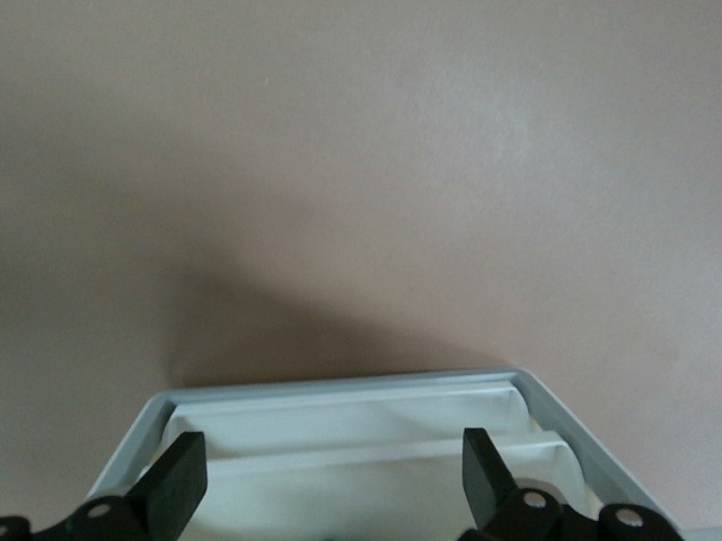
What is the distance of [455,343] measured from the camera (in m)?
0.335

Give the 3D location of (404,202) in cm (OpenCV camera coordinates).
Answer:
(2.7, -5.0, 29.7)

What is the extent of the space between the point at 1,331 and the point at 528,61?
397 millimetres

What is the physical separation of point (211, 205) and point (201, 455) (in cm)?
18.3

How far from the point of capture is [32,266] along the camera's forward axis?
28.8 centimetres

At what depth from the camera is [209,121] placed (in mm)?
270

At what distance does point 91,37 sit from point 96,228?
0.113m

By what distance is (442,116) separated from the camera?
0.924 ft

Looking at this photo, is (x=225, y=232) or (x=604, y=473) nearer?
(x=604, y=473)

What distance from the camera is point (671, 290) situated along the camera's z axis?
1.108 ft

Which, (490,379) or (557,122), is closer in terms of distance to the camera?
(557,122)

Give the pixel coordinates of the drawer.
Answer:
[337,423]

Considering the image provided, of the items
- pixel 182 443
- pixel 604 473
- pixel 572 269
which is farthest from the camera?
pixel 572 269

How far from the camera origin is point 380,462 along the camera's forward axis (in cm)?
25.1

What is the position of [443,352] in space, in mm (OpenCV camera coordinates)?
(61, 59, 337)

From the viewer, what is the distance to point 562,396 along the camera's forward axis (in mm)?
360

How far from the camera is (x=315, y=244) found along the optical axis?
301 millimetres
